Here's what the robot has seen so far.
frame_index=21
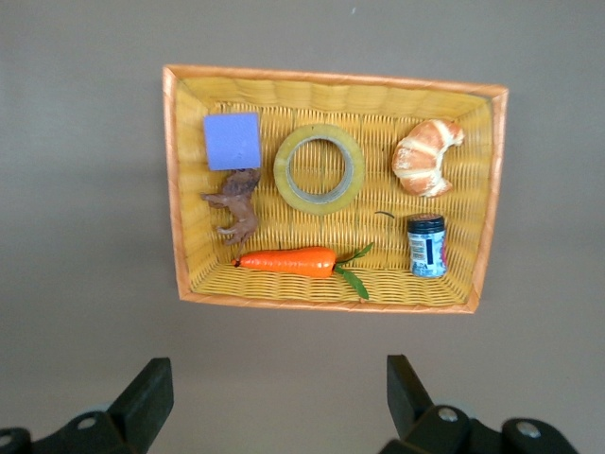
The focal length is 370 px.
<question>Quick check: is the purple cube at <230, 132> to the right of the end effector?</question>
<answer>no</answer>
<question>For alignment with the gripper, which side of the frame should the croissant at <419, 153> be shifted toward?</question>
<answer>left</answer>
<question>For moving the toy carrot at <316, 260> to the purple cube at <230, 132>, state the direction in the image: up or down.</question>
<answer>up</answer>
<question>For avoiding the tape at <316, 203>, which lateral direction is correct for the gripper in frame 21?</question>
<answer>left</answer>
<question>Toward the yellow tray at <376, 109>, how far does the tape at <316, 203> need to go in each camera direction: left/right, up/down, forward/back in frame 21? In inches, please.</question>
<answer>right: 3.0; up: 4.7; forward: 0.3</answer>
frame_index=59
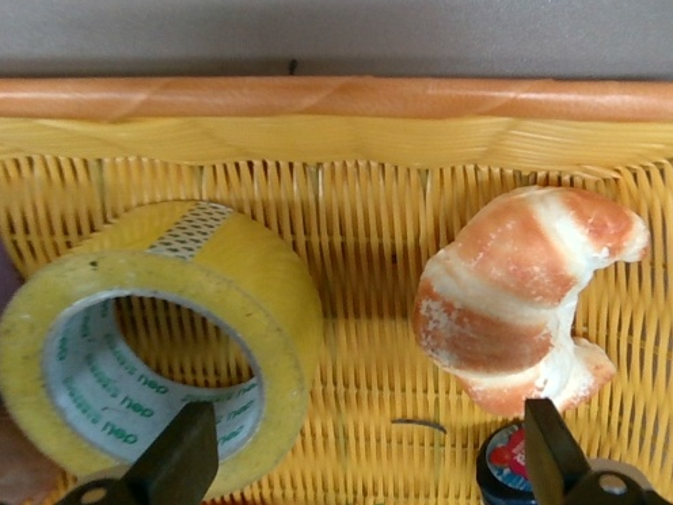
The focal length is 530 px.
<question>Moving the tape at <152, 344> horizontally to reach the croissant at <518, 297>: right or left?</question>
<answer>right</answer>
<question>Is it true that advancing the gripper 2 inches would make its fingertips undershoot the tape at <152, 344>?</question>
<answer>yes</answer>
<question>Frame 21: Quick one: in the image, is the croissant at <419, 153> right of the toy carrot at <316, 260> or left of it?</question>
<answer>right</answer>
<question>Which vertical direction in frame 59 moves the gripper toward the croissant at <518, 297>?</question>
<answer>up</answer>
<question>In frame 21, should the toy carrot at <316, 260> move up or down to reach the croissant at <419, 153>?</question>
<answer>up</answer>
